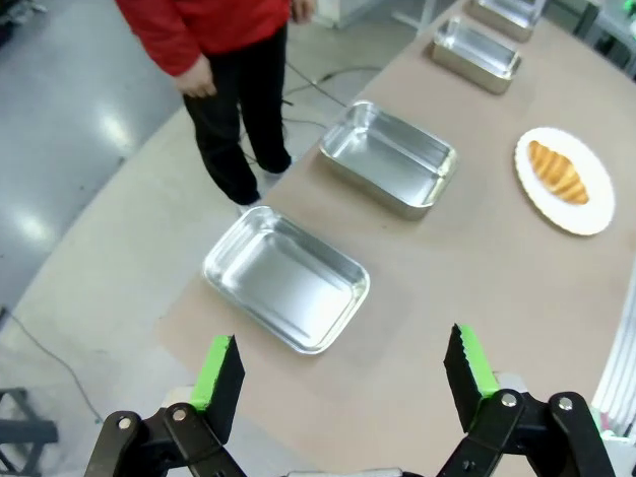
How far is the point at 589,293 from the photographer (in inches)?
18.71

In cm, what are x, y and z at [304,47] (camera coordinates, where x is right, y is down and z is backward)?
(-7.8, -110.5, -193.5)

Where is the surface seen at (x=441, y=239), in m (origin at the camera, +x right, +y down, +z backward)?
(0.178, 0.000, -0.514)

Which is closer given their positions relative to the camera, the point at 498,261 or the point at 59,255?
the point at 498,261

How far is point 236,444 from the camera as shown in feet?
3.700

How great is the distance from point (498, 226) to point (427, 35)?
0.471 metres

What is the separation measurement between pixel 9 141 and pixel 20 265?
0.986 m

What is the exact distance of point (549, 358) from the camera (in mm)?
438

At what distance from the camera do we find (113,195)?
1575 millimetres

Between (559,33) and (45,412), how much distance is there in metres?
2.320

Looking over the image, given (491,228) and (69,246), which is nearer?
(491,228)

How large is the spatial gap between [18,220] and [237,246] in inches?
72.26

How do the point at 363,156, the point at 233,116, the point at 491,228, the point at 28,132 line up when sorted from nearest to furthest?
the point at 491,228
the point at 363,156
the point at 233,116
the point at 28,132

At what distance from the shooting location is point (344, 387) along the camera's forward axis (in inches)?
17.05

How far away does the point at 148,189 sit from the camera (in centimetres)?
158.4

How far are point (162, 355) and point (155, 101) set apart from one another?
4.385 ft

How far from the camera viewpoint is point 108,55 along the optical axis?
78.90 inches

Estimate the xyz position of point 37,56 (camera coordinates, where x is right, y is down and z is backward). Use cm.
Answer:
(-227.5, -149.1, -209.7)

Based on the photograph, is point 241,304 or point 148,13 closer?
point 241,304

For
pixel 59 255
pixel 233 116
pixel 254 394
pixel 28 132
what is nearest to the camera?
pixel 254 394

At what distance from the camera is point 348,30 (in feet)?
6.543

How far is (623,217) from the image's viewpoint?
532 millimetres

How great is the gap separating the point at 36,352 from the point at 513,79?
1.986 meters
